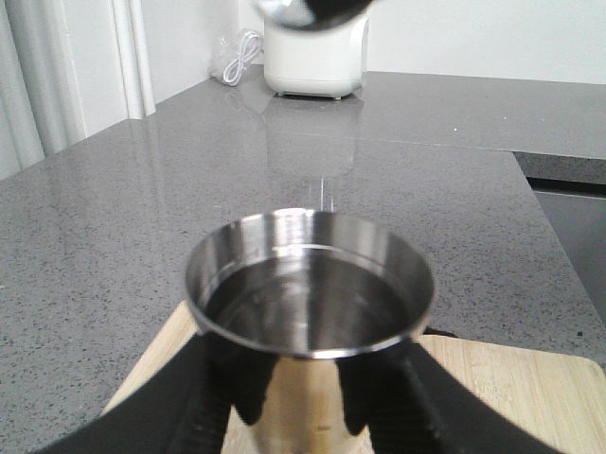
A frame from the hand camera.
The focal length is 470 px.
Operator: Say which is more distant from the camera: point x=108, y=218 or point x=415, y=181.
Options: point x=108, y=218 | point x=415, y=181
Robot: point x=415, y=181
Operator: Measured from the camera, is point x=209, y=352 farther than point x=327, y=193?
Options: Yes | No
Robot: No
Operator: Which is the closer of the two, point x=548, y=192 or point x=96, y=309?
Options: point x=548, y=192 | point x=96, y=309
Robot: point x=96, y=309
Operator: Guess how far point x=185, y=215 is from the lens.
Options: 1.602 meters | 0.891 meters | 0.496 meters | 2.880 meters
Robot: 0.496 meters
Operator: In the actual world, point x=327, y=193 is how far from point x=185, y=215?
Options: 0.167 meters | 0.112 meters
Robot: 0.167 meters
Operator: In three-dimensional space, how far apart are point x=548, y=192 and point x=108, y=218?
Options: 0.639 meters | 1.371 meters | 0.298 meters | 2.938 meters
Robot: 0.639 meters
